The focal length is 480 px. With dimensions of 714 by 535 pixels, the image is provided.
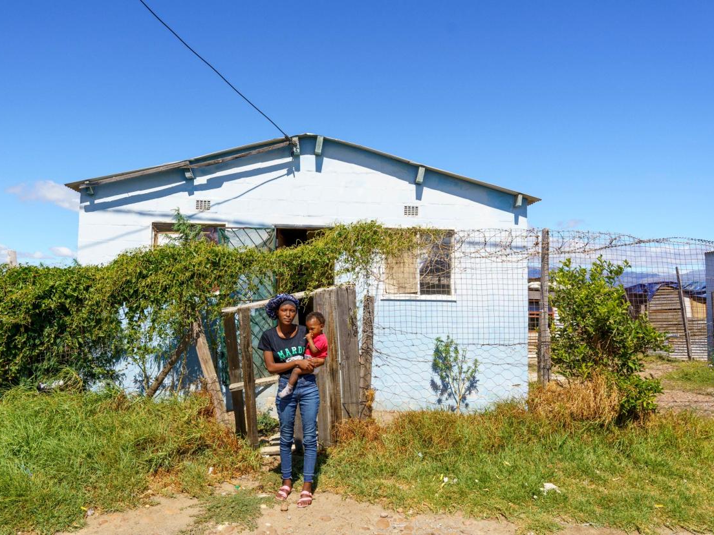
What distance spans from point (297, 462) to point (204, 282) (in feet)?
8.08

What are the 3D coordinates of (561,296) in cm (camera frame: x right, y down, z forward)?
(245, 35, 585)

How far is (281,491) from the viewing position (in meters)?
4.31

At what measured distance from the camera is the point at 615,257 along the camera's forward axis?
242 inches

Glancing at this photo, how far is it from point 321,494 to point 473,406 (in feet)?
10.7

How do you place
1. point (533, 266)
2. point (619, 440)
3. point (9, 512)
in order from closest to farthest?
point (9, 512) → point (619, 440) → point (533, 266)

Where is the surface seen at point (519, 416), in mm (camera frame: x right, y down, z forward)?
(1830, 1687, 5489)

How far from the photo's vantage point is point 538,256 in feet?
20.6

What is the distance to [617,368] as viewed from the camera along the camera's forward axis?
5541mm

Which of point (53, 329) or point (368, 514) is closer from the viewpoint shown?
point (368, 514)

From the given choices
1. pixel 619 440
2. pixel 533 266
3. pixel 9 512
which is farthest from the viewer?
pixel 533 266

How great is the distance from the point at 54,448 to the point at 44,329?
6.33 ft

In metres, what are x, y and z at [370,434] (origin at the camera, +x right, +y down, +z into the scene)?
(0.14, 1.86, 5.36)

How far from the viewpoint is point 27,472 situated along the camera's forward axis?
13.8 ft

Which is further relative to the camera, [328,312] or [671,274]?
[671,274]

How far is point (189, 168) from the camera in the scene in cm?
829

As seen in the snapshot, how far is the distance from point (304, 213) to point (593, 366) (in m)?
5.17

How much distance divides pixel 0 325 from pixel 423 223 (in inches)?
251

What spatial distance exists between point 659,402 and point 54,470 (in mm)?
7904

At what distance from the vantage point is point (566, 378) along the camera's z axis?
18.7ft

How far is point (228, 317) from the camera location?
521 centimetres

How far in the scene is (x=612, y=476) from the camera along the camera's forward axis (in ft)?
15.1

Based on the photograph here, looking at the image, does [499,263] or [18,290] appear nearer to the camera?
[18,290]
